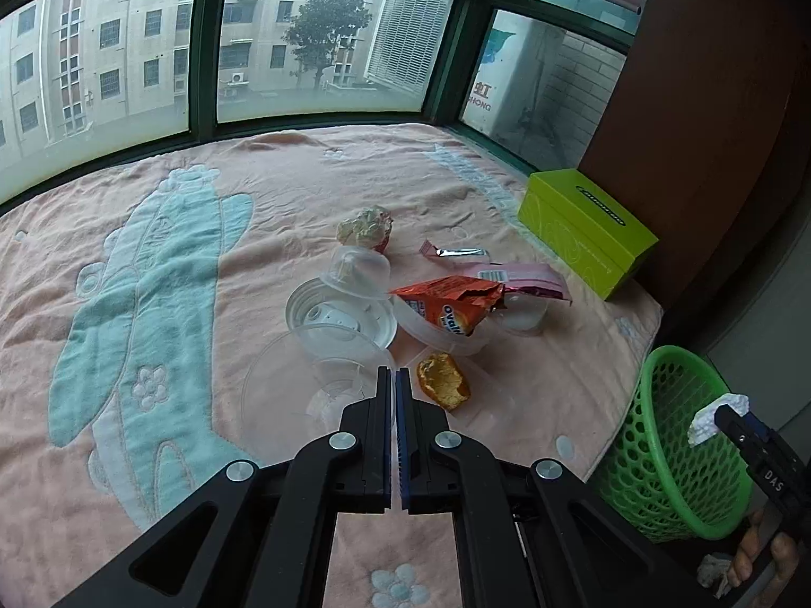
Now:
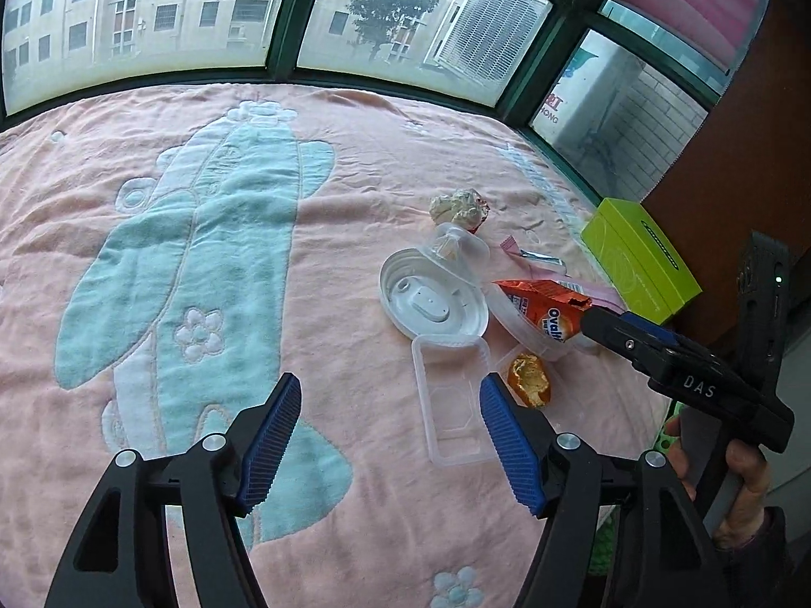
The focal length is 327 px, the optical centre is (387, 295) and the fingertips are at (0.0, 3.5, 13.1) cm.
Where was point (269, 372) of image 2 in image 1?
[203, 409]
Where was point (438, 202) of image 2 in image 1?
[341, 228]
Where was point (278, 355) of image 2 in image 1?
[210, 394]
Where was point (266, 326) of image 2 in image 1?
[198, 372]
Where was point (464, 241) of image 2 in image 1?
[363, 260]
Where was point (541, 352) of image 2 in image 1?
[451, 349]
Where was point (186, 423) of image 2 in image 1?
[148, 458]
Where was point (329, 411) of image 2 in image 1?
[255, 433]
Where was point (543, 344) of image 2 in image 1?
[449, 341]
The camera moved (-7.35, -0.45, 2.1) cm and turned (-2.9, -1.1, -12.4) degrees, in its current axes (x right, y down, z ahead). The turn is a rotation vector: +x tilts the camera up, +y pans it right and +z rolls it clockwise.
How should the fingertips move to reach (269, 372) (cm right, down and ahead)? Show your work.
In image 1: (203, 409)
Lens distortion: too large to triangulate
Depth: about 19.1 cm
Right of the camera: about -7.4 cm
Down from the camera: about 4.8 cm
Offset = (right, down, depth) - fingertips = (-7.4, 4.8, 19.1) - (0.0, 3.5, 13.1) = (-7.4, 1.3, 6.0) cm
Between the fingers? no
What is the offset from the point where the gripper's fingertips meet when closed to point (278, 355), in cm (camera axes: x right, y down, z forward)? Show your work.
In image 1: (210, 394)
Lens distortion: too large to triangulate
Depth: about 20.0 cm
Right of the camera: about -7.1 cm
Down from the camera: about 3.9 cm
Offset = (right, down, depth) - fingertips = (-7.1, 3.9, 20.0) - (0.0, 3.5, 13.1) = (-7.1, 0.4, 6.9) cm
Between the fingers? no
